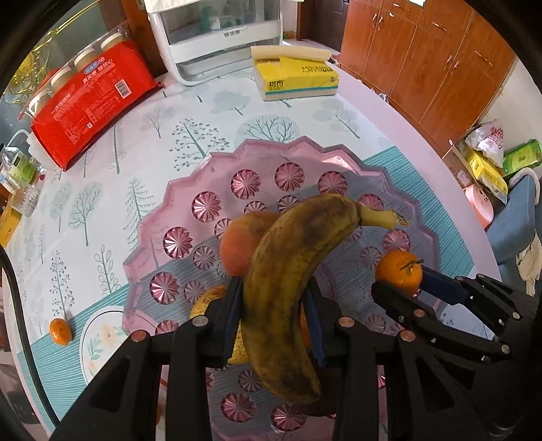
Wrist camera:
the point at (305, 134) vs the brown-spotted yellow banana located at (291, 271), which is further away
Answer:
the point at (305, 134)
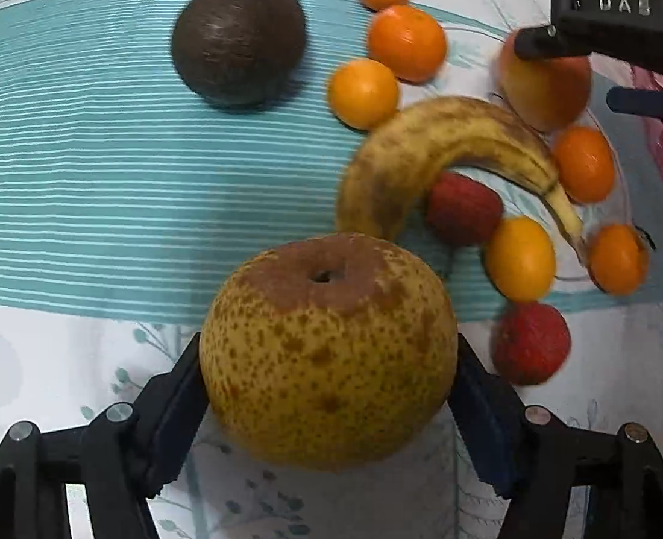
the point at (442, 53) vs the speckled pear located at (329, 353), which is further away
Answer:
the point at (442, 53)
